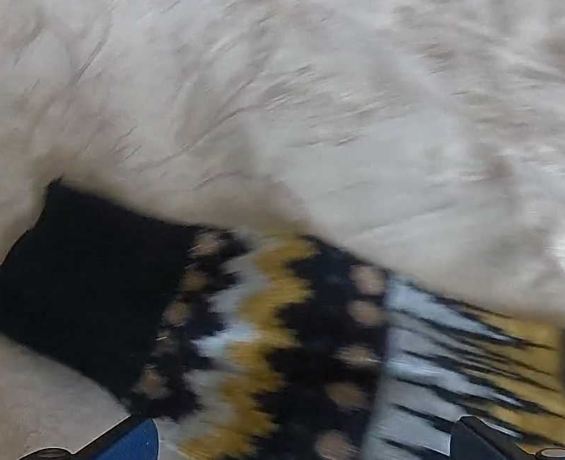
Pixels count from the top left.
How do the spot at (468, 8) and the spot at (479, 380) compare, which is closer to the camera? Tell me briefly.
I'd say the spot at (479, 380).
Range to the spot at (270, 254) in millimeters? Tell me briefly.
The spot at (270, 254) sits about 193 mm away.
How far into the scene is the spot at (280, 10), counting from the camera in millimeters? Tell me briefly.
The depth is 288 mm.
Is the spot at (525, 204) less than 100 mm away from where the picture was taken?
No.
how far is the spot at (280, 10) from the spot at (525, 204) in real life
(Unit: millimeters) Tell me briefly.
The distance is about 174 mm.
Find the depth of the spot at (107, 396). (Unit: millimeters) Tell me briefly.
It's about 160 mm away.
